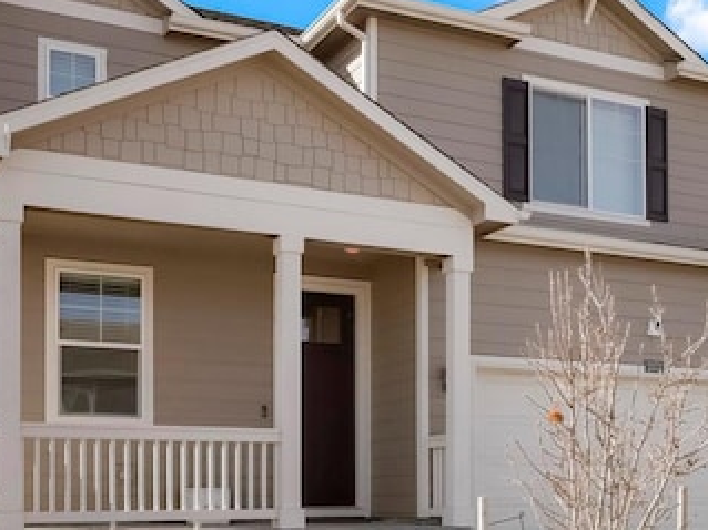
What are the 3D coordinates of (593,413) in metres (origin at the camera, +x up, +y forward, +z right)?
(-0.70, 5.71, 1.13)

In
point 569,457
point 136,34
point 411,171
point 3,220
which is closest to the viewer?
point 569,457

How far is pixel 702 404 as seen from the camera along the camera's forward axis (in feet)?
38.8

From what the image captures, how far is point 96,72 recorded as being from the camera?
1204 centimetres

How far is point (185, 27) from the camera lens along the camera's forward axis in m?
12.4

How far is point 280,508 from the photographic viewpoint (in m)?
9.35

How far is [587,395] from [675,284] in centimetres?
692

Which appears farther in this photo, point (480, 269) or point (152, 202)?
point (480, 269)

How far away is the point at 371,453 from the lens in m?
11.8

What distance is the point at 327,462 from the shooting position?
1178 cm

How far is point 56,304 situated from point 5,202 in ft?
7.33

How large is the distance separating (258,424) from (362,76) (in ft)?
12.2

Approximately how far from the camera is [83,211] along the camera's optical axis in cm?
891

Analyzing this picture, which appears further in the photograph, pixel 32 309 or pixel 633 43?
pixel 633 43

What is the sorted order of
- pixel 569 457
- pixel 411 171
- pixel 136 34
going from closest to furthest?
pixel 569 457 < pixel 411 171 < pixel 136 34

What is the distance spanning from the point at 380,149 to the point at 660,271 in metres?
3.65

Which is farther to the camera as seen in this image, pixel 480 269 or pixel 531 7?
pixel 531 7

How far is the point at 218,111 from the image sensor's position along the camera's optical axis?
9487 millimetres

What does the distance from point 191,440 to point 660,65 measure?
7.44 m

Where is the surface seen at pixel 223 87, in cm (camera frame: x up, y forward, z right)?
(137, 950, -101)

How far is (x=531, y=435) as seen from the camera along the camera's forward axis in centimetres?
1120

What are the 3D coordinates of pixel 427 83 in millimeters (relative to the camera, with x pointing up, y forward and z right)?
(1866, 12539, 753)

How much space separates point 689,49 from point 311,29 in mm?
4335
